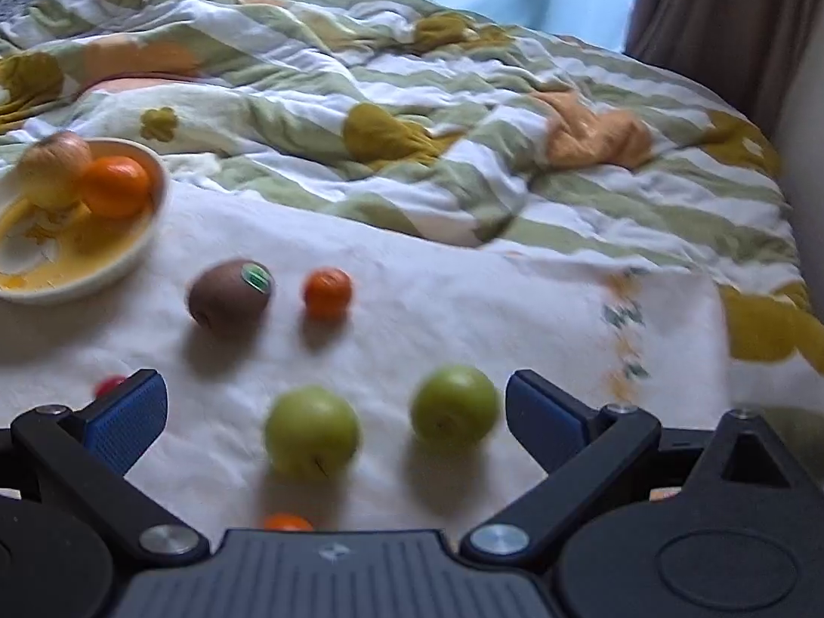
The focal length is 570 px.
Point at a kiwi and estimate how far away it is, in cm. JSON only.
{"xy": [230, 295], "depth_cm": 35.3}
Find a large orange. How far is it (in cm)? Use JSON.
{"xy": [117, 186], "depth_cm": 42.5}
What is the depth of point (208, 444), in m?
0.31
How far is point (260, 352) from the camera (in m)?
0.36
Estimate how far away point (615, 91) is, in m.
0.99
